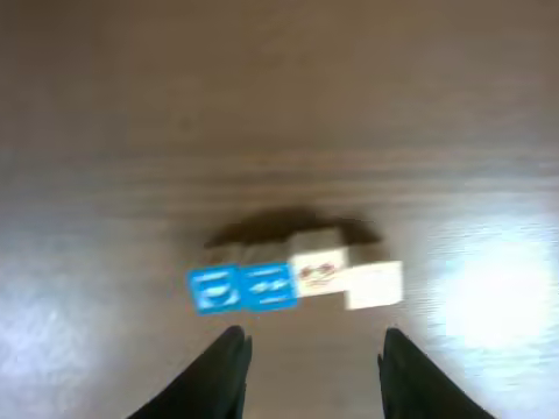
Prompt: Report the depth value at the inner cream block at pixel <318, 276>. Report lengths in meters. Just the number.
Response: 0.216

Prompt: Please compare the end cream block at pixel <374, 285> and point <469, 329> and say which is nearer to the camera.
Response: end cream block at pixel <374, 285>

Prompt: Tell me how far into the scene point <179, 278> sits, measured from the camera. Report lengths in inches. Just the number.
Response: 10.0

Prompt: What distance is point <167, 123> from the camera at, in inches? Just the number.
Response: 8.8

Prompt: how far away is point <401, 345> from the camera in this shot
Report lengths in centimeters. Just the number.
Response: 8.0

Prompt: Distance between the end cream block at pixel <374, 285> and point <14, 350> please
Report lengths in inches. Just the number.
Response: 10.0

